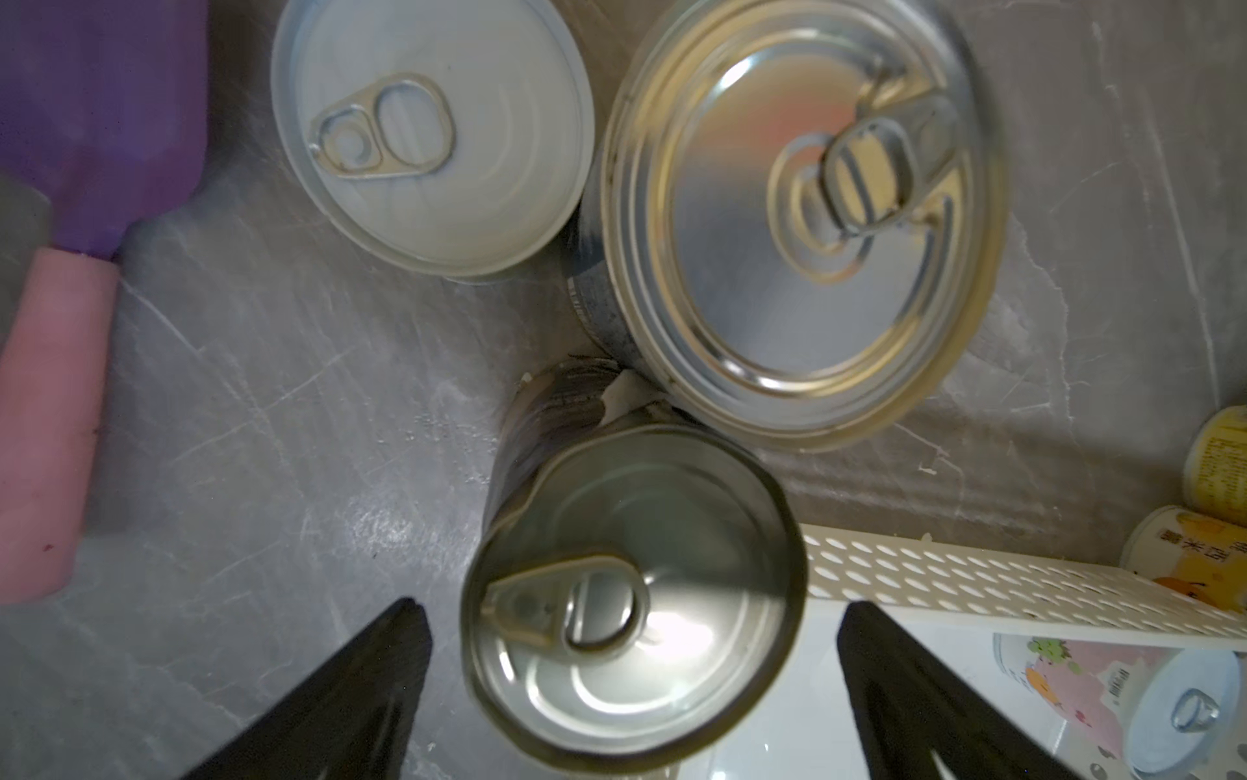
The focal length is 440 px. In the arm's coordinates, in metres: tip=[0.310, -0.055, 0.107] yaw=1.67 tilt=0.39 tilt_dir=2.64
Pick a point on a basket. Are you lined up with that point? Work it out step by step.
Basket: at (944, 572)
Spot straight below the gripper: (627, 624)
Gap right in the image ≈ 0.153 m
Gap up in the image ≈ -0.041 m (measured parallel to the ground, though from here the point appears above the landing spot)
Image right, in the arm's axes = (cos(yaw), sin(yaw)) = (cos(1.67), sin(1.67)) = (-0.099, 0.995)
Image up, in the arm's axes = (-sin(yaw), cos(yaw)) = (-0.995, -0.099)
Move = gap right * image right + gap up * image up = 0.153 * (-0.099, 0.995) + (-0.041) * (-0.995, -0.099) = (0.026, 0.156) m
Target = tip + move = (0.310, -0.055) + (0.026, 0.156) = (0.336, 0.101) m
Distance to move = sqrt(0.026^2 + 0.156^2) = 0.158 m
Lined up (within 0.02 m)? 0.158 >= 0.02, so no
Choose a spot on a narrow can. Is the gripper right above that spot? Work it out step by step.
Narrow can: at (641, 540)
Spot straight below the gripper: (627, 624)
Gap right in the image ≈ 0.002 m
Gap up in the image ≈ 0.020 m
Image right, in the arm's axes = (cos(yaw), sin(yaw)) = (cos(1.67), sin(1.67)) = (-0.099, 0.995)
Image up, in the arm's axes = (-sin(yaw), cos(yaw)) = (-0.995, -0.099)
Move = gap right * image right + gap up * image up = 0.002 * (-0.099, 0.995) + 0.020 * (-0.995, -0.099) = (-0.020, 0.000) m
Target = tip + move = (0.310, -0.055) + (-0.020, 0.000) = (0.290, -0.055) m
Distance to move = sqrt((-0.020)^2 + 0.000^2) = 0.02000 m
Lined up (within 0.02 m)? 0.02000 >= 0.02, so no
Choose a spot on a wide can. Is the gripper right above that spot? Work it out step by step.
Wide can: at (801, 230)
Spot straight below the gripper: (627, 624)
Gap right in the image ≈ 0.034 m
Gap up in the image ≈ 0.078 m
Image right, in the arm's axes = (cos(yaw), sin(yaw)) = (cos(1.67), sin(1.67)) = (-0.099, 0.995)
Image up, in the arm's axes = (-sin(yaw), cos(yaw)) = (-0.995, -0.099)
Move = gap right * image right + gap up * image up = 0.034 * (-0.099, 0.995) + 0.078 * (-0.995, -0.099) = (-0.081, 0.026) m
Target = tip + move = (0.310, -0.055) + (-0.081, 0.026) = (0.229, -0.029) m
Distance to move = sqrt((-0.081)^2 + 0.026^2) = 0.085 m
Lined up (within 0.02 m)? 0.085 >= 0.02, so no
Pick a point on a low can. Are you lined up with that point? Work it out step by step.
Low can: at (432, 135)
Spot straight below the gripper: (627, 624)
Gap right in the image ≈ -0.041 m
Gap up in the image ≈ 0.105 m
Image right, in the arm's axes = (cos(yaw), sin(yaw)) = (cos(1.67), sin(1.67)) = (-0.099, 0.995)
Image up, in the arm's axes = (-sin(yaw), cos(yaw)) = (-0.995, -0.099)
Move = gap right * image right + gap up * image up = -0.041 * (-0.099, 0.995) + 0.105 * (-0.995, -0.099) = (-0.100, -0.051) m
Target = tip + move = (0.310, -0.055) + (-0.100, -0.051) = (0.210, -0.106) m
Distance to move = sqrt((-0.100)^2 + (-0.051)^2) = 0.112 m
Lined up (within 0.02 m)? 0.112 >= 0.02, so no
